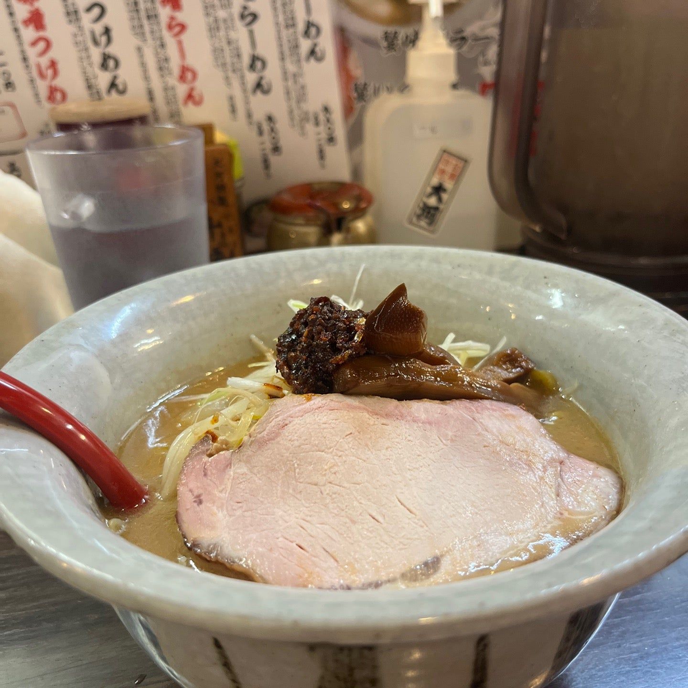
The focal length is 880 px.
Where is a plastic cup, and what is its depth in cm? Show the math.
Pixel: (123, 203)
Opposite edges: (46, 215), (204, 192)
Apparent span = sqrt((204 - 46)**2 + (215 - 192)**2) = 160 px
Physical span ~ 7.0 cm
Distance = focal length * physical span / apparent span = 880 * 7.0 / 160 = 38.5 cm
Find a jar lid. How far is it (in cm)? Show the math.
Pixel: (322, 199)
Opposite edges: (270, 202), (371, 198)
Apparent span = sqrt((371 - 270)**2 + (202 - 198)**2) = 101 px
Physical span ~ 5.2 cm
Distance = focal length * physical span / apparent span = 880 * 5.2 / 101 = 45.3 cm
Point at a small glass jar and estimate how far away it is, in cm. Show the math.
Pixel: (320, 216)
Opposite edges: (270, 221), (367, 210)
Apparent span = sqrt((367 - 270)**2 + (221 - 210)**2) = 98 px
Physical span ~ 4.9 cm
Distance = focal length * physical span / apparent span = 880 * 4.9 / 98 = 44.0 cm
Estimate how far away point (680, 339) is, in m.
0.29
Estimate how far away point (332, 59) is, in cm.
46.8
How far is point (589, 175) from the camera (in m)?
0.39
